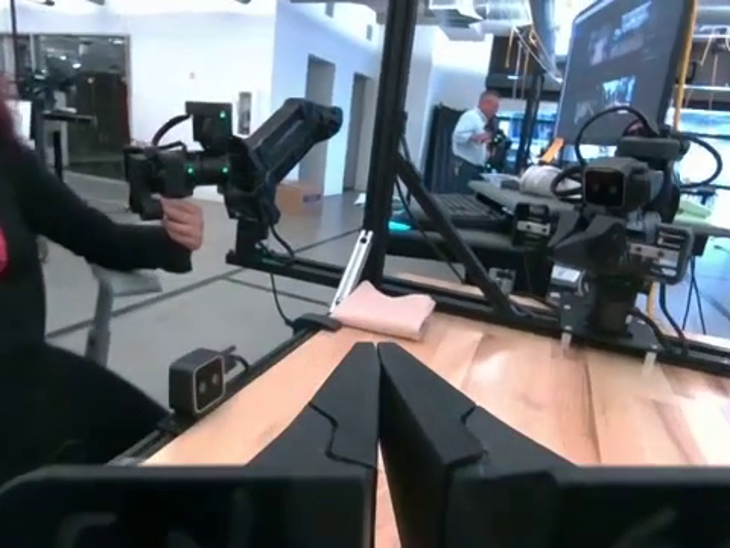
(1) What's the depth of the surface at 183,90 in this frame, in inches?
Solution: 190.7 inches
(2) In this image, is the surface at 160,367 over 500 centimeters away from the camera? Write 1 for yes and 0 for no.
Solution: 0
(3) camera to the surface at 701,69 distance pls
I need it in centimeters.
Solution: 497.2 centimeters
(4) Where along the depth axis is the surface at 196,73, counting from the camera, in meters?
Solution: 4.828 meters
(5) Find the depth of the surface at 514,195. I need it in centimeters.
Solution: 122.0 centimeters
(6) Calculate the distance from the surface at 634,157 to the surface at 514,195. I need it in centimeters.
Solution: 65.0 centimeters
